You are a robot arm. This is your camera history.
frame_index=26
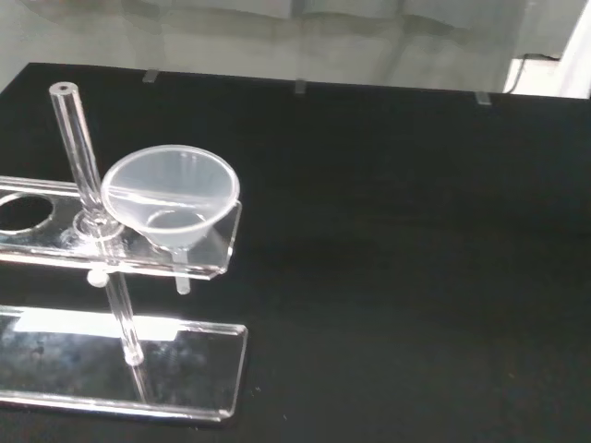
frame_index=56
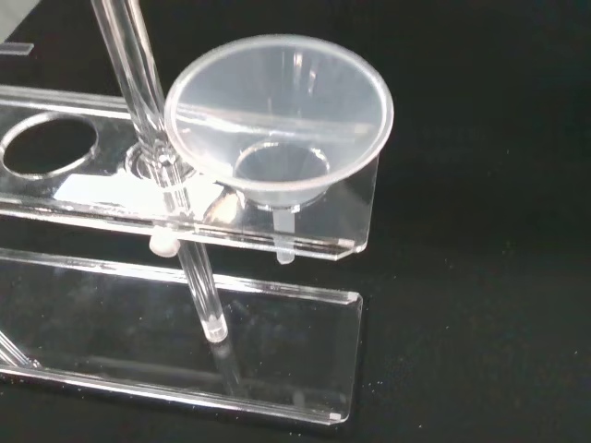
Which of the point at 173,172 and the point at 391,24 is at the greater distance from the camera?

the point at 391,24

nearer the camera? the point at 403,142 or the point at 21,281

the point at 21,281

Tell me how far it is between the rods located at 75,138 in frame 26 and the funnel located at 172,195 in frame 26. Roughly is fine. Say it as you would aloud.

seventy-six millimetres

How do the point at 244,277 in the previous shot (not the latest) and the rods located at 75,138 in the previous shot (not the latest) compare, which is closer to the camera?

the rods located at 75,138 in the previous shot (not the latest)

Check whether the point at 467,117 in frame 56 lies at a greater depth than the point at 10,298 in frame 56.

yes

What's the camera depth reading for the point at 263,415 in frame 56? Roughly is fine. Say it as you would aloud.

three hundred sixty-two millimetres

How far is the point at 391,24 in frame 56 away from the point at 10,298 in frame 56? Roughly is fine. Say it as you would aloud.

four hundred seventy-six millimetres

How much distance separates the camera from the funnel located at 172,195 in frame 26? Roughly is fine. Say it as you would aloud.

four hundred thirteen millimetres

